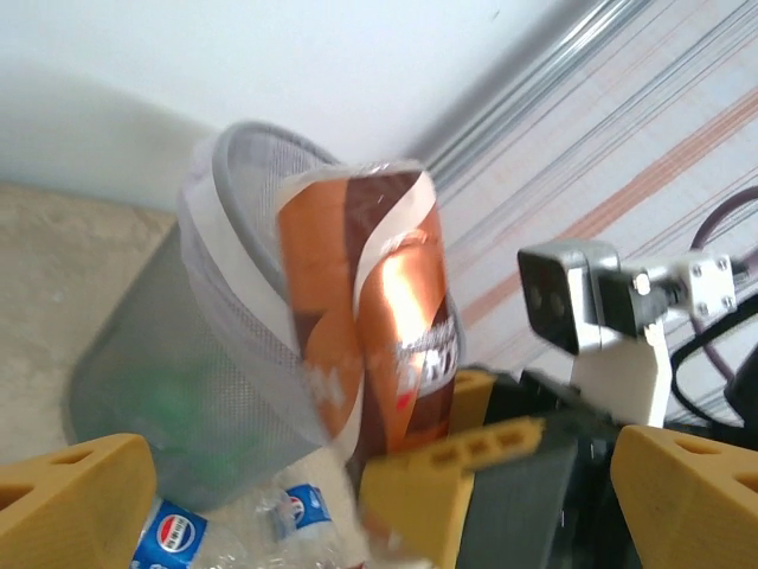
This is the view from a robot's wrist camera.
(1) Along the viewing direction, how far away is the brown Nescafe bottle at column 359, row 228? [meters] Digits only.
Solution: 0.14
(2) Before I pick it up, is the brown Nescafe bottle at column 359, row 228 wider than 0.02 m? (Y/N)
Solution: Y
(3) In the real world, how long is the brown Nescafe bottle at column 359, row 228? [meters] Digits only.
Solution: 0.10
